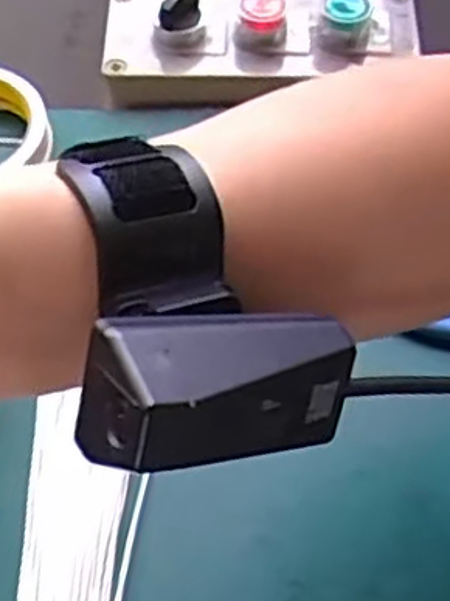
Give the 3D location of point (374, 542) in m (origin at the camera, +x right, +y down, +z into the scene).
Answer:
(0.059, 0.097, 0.394)

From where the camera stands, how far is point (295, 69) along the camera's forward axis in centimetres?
54.2

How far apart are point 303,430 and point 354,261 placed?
0.06 meters

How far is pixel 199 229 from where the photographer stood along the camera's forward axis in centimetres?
24.5

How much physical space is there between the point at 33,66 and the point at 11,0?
119 millimetres

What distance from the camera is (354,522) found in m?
0.40

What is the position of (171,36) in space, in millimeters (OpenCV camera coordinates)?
(-30, -146, 533)

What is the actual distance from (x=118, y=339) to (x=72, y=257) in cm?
3.2

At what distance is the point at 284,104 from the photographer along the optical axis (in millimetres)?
274

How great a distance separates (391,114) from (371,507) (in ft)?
0.60

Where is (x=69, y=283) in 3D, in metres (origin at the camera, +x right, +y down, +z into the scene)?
(-0.038, -0.004, 0.235)

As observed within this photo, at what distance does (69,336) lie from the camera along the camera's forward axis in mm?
241

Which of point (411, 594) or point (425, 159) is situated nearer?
point (425, 159)

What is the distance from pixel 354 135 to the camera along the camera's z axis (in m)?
0.27

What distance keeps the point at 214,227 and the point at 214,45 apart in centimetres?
32.1

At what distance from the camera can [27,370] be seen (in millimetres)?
241

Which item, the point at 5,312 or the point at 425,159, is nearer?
the point at 5,312

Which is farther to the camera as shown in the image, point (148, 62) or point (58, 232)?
point (148, 62)

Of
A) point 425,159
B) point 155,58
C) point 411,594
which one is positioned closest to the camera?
point 425,159

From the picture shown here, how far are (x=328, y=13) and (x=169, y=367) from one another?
1.230ft

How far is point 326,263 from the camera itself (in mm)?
275

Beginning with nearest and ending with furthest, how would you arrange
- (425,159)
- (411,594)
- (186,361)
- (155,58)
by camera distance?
1. (186,361)
2. (425,159)
3. (411,594)
4. (155,58)

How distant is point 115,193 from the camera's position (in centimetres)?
23.5
